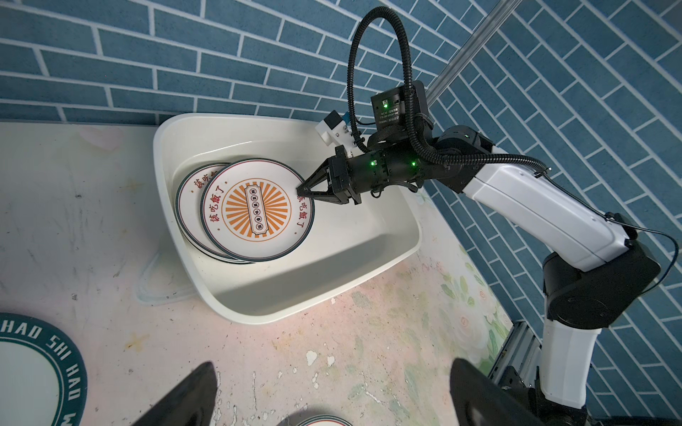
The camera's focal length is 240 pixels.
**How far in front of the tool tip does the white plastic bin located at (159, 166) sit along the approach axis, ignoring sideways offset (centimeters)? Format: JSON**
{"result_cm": 25.0}

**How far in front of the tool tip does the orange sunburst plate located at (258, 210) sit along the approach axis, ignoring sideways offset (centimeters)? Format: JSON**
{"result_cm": 31.3}

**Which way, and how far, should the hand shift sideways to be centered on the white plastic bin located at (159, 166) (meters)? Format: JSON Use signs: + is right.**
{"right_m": -0.216}

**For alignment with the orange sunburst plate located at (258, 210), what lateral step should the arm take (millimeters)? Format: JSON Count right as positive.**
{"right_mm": -118}

